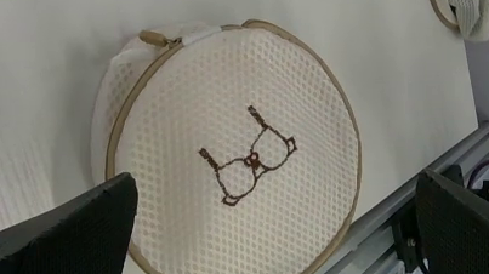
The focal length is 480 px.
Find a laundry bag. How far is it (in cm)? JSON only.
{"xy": [227, 120], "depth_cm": 27.0}
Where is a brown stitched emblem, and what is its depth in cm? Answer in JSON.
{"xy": [243, 171], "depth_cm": 27.3}
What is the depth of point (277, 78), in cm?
28.4
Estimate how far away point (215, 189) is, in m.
0.266
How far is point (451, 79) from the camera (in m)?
0.698
